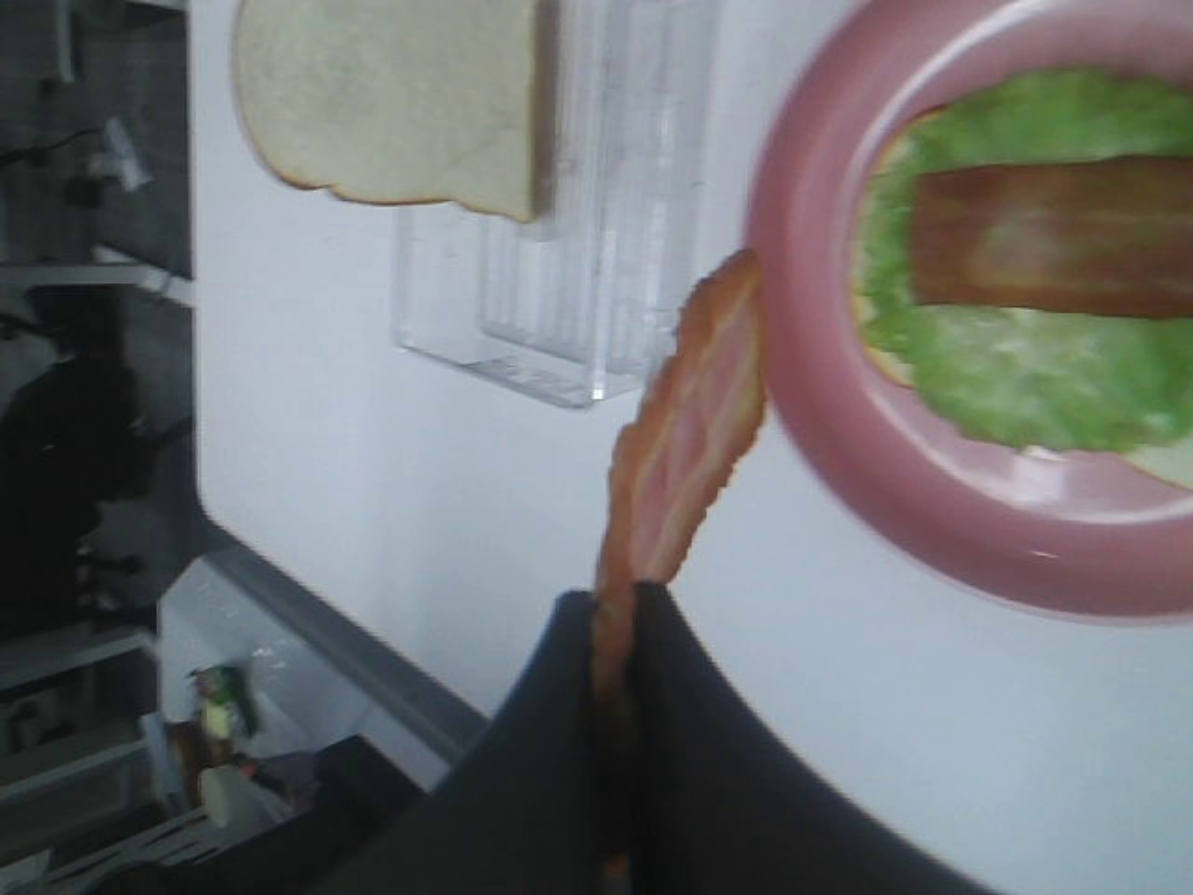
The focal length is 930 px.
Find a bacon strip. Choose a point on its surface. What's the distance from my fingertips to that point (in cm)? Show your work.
Where the fingertips would meet: pixel (597, 653), depth ≈ 12.0 cm
Bacon strip: pixel (1091, 237), depth ≈ 26.2 cm
Ahead = object depth - fingertip depth = 26.2 - 12.0 = 14.2 cm
Right of the fingertips ≈ 13.8 cm
Down from the fingertips ≈ -8.0 cm
Straight-line distance = √(ahead² + right² + down²) = √(14.2² + 13.8² + (-8.0)²) = 21.4 cm
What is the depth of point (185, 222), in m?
2.126
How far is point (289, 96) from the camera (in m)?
0.403
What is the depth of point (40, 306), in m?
2.483
